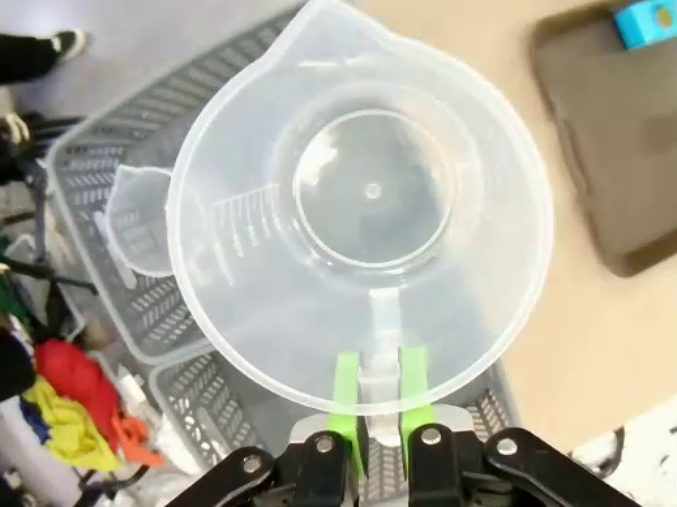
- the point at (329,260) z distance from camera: 0.207 meters
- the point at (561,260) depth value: 0.479 meters
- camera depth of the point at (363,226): 0.204 meters
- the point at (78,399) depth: 1.366 meters
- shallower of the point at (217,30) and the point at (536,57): The point at (536,57)
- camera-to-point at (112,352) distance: 1.494 meters
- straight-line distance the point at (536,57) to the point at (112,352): 1.554 meters
